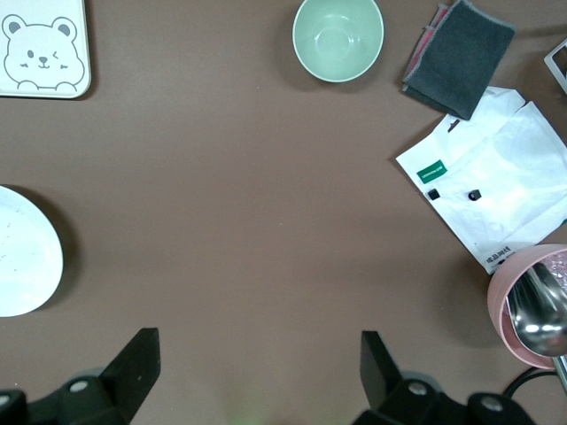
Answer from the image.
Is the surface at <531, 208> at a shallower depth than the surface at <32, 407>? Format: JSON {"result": false}
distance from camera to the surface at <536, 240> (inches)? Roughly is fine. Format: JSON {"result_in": 22}
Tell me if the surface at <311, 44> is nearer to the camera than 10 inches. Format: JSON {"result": false}
